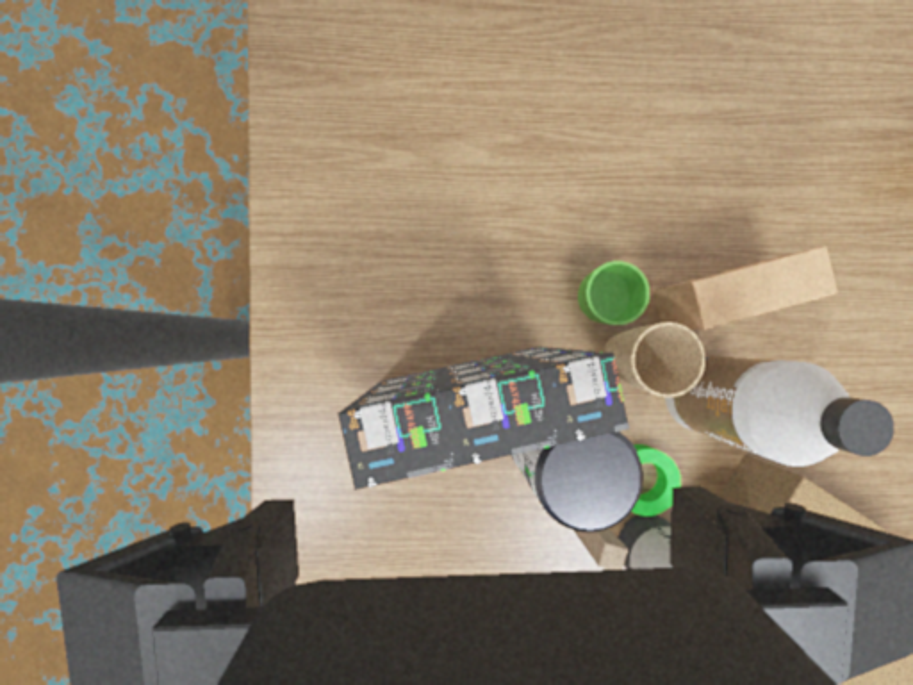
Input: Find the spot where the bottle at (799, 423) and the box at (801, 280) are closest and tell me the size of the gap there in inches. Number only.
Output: 1
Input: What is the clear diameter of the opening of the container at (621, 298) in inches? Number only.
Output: 2
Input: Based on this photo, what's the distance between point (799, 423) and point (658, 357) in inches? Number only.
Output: 5
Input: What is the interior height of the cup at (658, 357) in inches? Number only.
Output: 3
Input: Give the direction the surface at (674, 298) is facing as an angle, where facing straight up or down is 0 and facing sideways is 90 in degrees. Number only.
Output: 90
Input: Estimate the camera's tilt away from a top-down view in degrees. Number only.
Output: 2
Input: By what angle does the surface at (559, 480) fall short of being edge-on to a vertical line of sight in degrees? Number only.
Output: 90
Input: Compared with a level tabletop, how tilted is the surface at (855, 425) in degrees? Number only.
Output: 0
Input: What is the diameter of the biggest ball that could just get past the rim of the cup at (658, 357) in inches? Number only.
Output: 2
